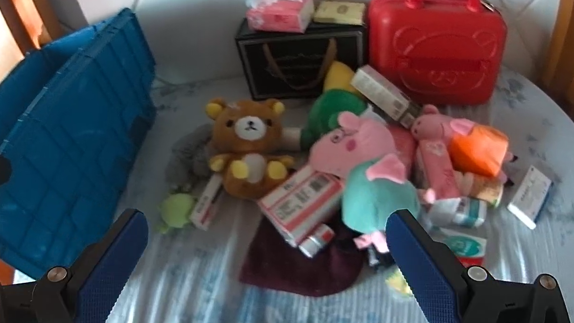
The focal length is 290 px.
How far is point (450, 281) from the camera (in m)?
0.062
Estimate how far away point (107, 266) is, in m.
0.075
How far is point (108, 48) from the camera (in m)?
0.500
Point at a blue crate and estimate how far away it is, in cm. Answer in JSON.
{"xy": [72, 137], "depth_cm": 39.7}
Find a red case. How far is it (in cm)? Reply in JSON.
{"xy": [437, 45], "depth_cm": 47.0}
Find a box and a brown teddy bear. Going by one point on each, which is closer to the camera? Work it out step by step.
Box: at (282, 66), depth ≈ 62.3 cm
Brown teddy bear: at (248, 130), depth ≈ 47.2 cm
Comparison: 47.2 < 62.3
Closer: brown teddy bear
